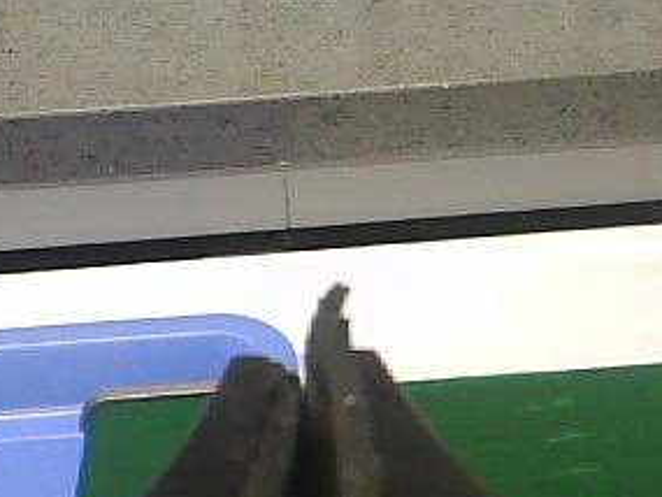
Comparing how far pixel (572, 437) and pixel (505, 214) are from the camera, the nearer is pixel (572, 437).
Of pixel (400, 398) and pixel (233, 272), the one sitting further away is pixel (233, 272).
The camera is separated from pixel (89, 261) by 61.3 cm.
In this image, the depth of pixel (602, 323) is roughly 55.4 cm.
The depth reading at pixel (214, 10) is 63.3 cm.
